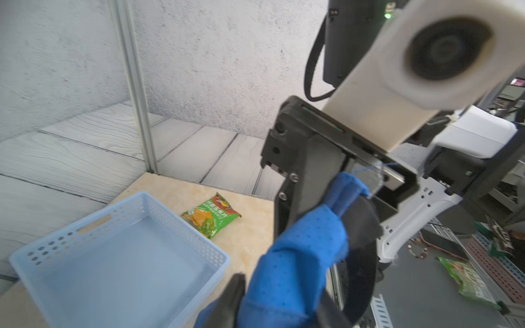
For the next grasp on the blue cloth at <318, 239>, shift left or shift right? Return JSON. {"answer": "right"}
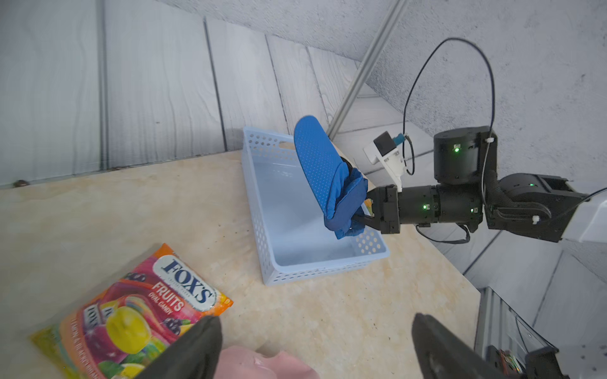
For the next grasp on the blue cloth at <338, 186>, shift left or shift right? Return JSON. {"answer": "right"}
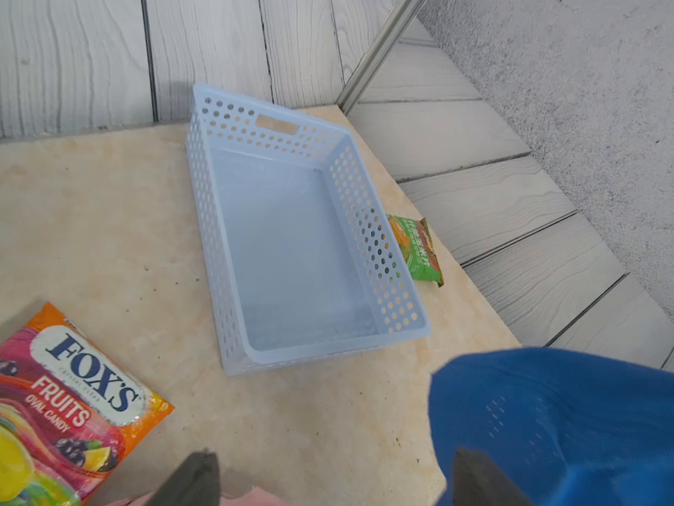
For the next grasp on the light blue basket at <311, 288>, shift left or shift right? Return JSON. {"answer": "left"}
